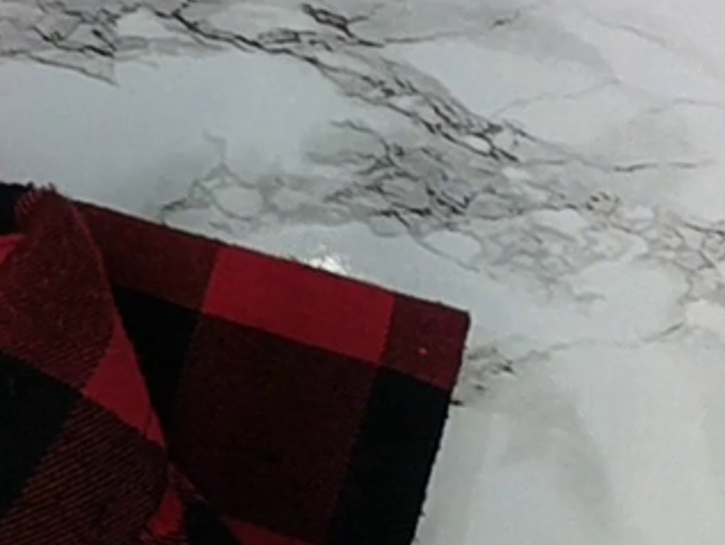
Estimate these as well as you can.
Operator: Is the surface at (682,541) or is the surface at (30,312) the farther one from the camera?
Robot: surface at (682,541)
Operator: Is the surface at (486,159) or is the surface at (72,253) the farther one from the camera?
Robot: surface at (486,159)
Operator: Is the surface at (10,511) or is the surface at (453,291) the farther one from the camera?
Robot: surface at (453,291)
Operator: Range to the surface at (554,493) in inches? Digits only.
Robot: 7.1
Operator: Distance between the surface at (554,493) and the surface at (453,291) please
Measure in inches. Digits only.
Robot: 2.2
Operator: Please give distance of the surface at (682,541) from the surface at (10,511). Measure in inches. Digits only.
Robot: 6.1
